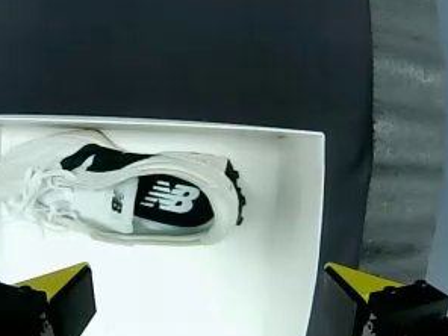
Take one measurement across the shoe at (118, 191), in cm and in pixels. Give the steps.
Real span ≈ 8.9 cm
Edges: (108, 241), (126, 152)
Apparent span = sqrt((126 - 108)^2 + (241 - 152)^2) = 91 px
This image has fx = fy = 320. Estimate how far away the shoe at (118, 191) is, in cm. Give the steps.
Distance from the camera = focal length * real span / apparent span = 320 * 8.9 / 91 = 31.3 cm
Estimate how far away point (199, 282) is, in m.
0.36
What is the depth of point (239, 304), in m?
0.36
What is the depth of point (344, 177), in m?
0.36
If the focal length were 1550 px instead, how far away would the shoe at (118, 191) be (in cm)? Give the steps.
Distance from the camera = focal length * real span / apparent span = 1550 * 8.9 / 91 = 151.6 cm
